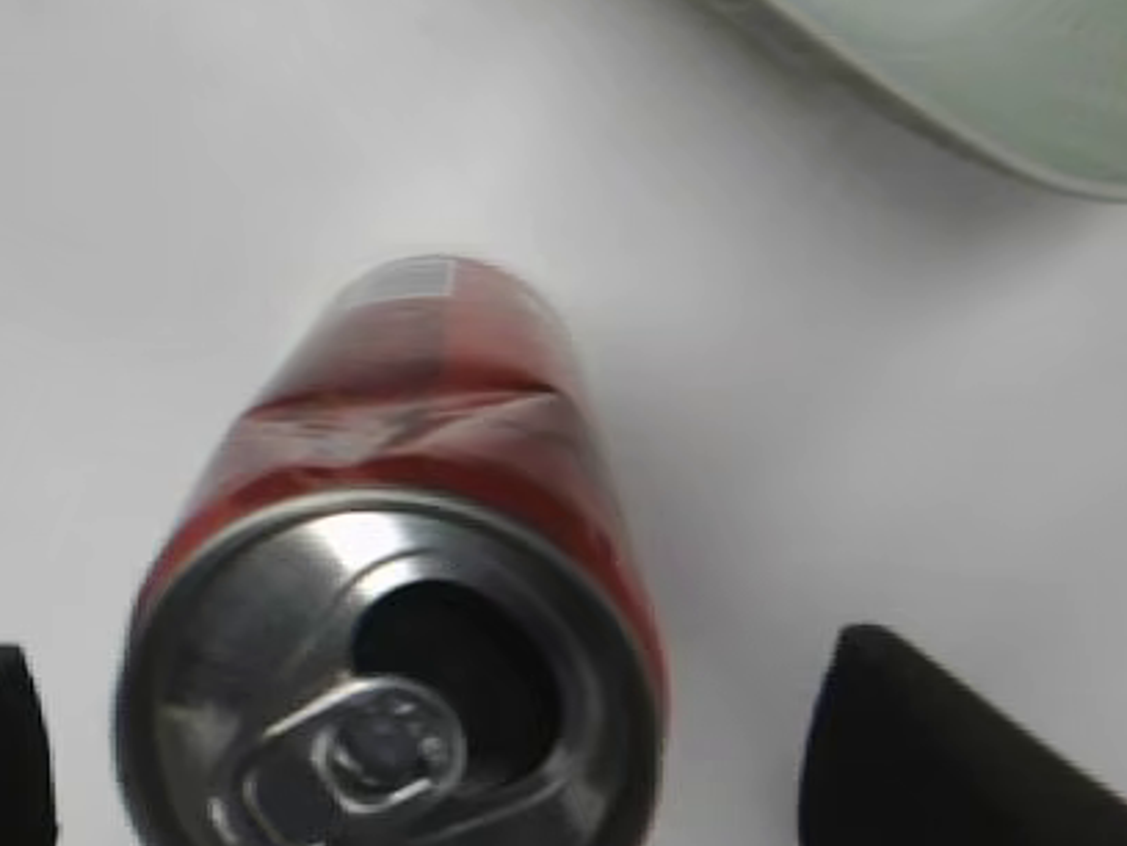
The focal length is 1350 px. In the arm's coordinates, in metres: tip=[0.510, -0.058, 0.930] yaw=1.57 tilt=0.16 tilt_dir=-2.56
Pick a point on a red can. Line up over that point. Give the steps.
Red can: pixel (393, 689)
Spot straight below the gripper: (434, 731)
Gap right in the picture ≈ -0.004 m
Gap up in the picture ≈ 0.004 m
Picture right, in the arm's axes = (cos(yaw), sin(yaw)) = (cos(1.57), sin(1.57)) = (0.001, 1.000)
Picture up, in the arm's axes = (-sin(yaw), cos(yaw)) = (-1.000, 0.001)
Move = gap right × picture right + gap up × picture up = -0.004 × (0.001, 1.000) + 0.004 × (-1.000, 0.001) = (-0.004, -0.004) m
New position = tip + move = (0.510, -0.058) + (-0.004, -0.004) = (0.506, -0.062) m
Length of the move = √((-0.004)² + (-0.004)²) = 0.006 m
Lined up before the move (within 0.02 m)? 0.006 < 0.02, so yes
